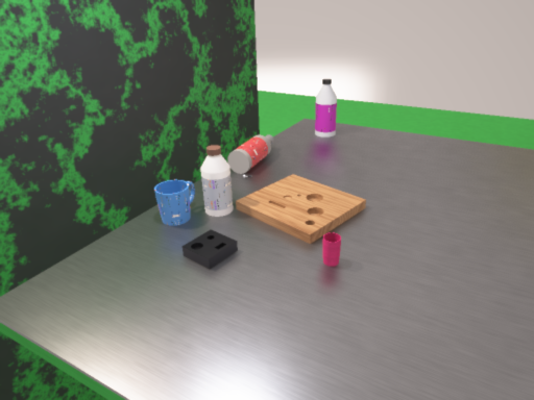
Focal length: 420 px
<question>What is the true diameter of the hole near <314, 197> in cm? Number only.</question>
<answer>3.9</answer>
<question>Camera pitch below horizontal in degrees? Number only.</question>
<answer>27</answer>
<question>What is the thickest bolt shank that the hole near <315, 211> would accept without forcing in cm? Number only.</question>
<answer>3.5</answer>
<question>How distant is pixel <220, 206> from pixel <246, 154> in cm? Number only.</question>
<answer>23.2</answer>
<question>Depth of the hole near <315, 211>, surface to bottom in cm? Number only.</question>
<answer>1.4</answer>
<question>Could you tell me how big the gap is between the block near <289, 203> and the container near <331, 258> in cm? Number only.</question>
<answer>5.3</answer>
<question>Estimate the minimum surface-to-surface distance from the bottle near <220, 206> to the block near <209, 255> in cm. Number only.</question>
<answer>9.0</answer>
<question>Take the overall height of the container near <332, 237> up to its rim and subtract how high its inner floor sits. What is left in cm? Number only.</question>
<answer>4.5</answer>
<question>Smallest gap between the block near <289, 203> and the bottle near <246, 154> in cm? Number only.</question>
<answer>11.3</answer>
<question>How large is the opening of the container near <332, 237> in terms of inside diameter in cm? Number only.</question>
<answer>2.9</answer>
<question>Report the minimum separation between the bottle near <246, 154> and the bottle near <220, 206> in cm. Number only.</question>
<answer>16.4</answer>
